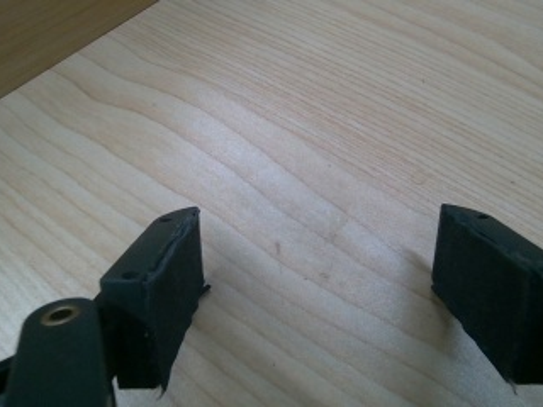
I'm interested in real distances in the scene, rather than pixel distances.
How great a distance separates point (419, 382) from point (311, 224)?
2.00 inches

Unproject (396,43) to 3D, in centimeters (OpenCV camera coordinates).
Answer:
(5.4, -6.9, 15.6)

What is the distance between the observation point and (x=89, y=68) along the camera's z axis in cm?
15.4

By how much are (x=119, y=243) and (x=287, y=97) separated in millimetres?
79

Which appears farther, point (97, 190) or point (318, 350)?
point (97, 190)

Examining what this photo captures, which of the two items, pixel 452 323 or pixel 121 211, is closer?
pixel 452 323

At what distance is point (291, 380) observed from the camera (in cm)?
9.1

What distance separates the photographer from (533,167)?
12.1cm

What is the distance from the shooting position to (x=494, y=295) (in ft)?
0.219

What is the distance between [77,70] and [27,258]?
0.083 metres

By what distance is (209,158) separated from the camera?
0.419ft

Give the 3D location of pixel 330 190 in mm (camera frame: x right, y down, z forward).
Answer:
(19, -4, 119)

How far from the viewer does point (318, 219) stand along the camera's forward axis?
11.4 centimetres

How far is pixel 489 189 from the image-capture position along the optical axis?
117mm

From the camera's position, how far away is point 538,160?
0.122m

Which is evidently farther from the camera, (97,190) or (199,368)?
(97,190)

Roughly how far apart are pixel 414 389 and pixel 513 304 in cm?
3.9

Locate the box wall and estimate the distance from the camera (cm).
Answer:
(2, 51), 13.8 cm
